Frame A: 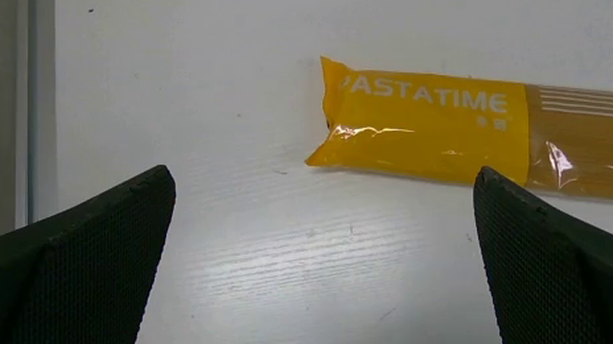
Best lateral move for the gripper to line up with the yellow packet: right.
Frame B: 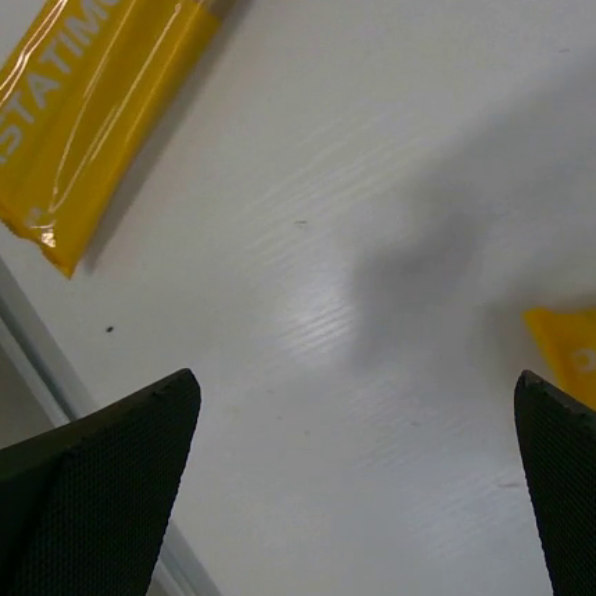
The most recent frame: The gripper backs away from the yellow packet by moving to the right.
